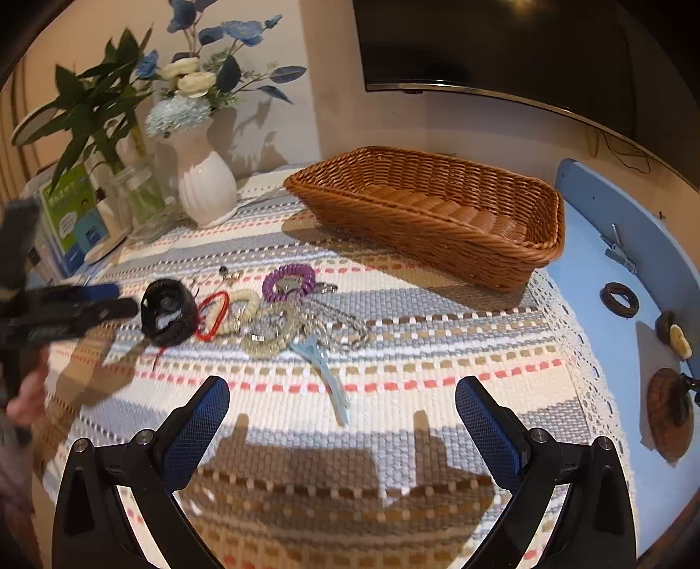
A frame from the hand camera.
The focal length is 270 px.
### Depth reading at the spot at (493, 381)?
15 cm

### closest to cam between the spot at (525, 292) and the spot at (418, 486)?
The spot at (418, 486)

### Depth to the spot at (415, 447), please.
13 cm

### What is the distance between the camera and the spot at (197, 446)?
7 cm

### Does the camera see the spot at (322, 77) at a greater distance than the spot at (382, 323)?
Yes

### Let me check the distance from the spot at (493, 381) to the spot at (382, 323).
9 cm

